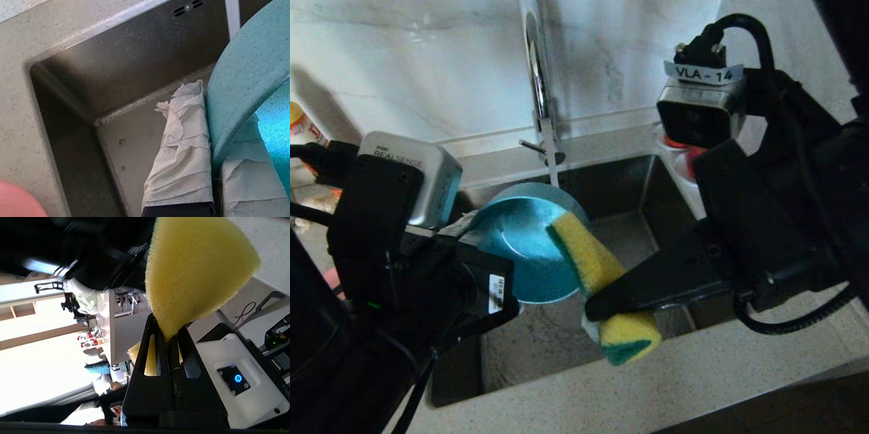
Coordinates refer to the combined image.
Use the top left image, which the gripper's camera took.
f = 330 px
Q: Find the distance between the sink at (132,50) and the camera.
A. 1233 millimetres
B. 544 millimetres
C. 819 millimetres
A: B
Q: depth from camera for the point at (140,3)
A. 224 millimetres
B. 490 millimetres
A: B
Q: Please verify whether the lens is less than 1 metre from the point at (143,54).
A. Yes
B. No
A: A
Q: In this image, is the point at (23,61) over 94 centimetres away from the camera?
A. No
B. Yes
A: A
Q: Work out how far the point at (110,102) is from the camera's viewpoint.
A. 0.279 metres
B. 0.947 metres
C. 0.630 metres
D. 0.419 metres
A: C
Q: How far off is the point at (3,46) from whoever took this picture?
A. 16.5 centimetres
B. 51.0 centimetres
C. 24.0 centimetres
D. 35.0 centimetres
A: B
